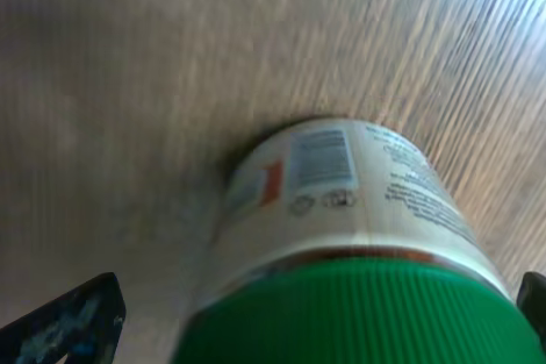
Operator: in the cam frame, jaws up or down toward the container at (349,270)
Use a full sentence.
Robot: For pointing at the container, the required shift in the wrist image is up.
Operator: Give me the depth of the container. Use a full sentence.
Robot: The picture puts the container at a depth of 5.4cm.
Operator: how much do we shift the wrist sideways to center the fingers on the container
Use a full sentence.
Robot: Lining my fingers up with the container takes a sideways move of 0.4cm to the right.
